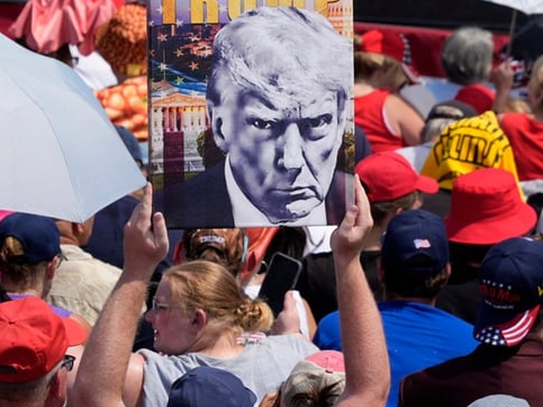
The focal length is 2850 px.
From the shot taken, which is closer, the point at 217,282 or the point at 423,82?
the point at 217,282

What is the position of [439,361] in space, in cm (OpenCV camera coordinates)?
(52, 49, 884)

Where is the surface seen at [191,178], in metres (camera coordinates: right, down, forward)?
(-0.20, -0.06, 6.98)

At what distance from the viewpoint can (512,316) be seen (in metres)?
8.16

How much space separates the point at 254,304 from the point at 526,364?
803mm

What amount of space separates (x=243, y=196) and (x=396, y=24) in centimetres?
1478

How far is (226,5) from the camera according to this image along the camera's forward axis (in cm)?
694

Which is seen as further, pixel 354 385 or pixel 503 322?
pixel 503 322

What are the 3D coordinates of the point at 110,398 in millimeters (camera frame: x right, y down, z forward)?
(-370, 449, 6573)

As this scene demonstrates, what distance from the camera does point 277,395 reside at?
7.23 metres

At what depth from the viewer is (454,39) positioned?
53.8ft

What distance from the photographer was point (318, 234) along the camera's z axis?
11063 millimetres

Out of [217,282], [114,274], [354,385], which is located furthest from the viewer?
[114,274]

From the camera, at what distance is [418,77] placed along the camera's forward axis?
19619 millimetres

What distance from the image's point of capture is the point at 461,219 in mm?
11428

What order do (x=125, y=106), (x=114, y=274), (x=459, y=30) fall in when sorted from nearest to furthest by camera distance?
(x=114, y=274), (x=125, y=106), (x=459, y=30)

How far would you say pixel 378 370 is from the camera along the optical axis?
6739 mm

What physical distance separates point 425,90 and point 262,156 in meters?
10.3

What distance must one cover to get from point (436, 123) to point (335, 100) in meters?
6.82

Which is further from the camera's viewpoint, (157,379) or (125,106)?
(125,106)

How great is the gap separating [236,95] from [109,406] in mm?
899

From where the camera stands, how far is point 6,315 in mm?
6924

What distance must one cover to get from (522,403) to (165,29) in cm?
132
